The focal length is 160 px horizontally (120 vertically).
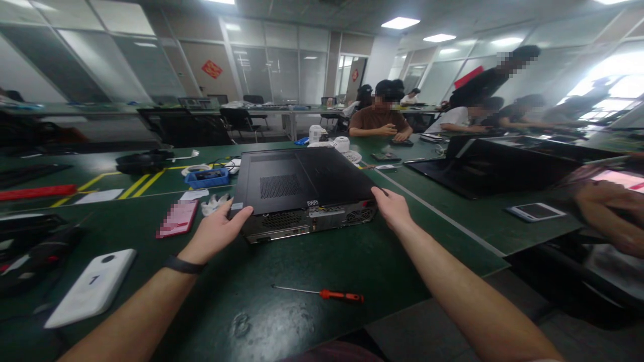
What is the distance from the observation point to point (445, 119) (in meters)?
1.689

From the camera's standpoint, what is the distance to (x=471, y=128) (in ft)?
5.306

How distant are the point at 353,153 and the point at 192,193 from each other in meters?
0.765

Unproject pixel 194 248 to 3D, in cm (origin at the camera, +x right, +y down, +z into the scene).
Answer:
(-19.1, 14.2, 25.3)

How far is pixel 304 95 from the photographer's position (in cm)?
688.4

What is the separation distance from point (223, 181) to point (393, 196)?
624 mm

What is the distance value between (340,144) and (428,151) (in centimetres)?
74.0

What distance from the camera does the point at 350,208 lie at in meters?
0.406

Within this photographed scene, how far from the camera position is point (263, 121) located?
4335 mm

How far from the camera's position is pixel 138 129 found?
6.698 ft

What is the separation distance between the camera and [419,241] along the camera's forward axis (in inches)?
11.70

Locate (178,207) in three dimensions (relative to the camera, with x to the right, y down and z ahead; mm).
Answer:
(-438, 112, 515)

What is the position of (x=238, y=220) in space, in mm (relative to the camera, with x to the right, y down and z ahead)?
(-141, 96, 297)

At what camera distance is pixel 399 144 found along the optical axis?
1.242 metres

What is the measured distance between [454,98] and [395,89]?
130.7cm

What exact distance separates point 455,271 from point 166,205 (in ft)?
2.667

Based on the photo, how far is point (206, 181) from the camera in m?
0.623
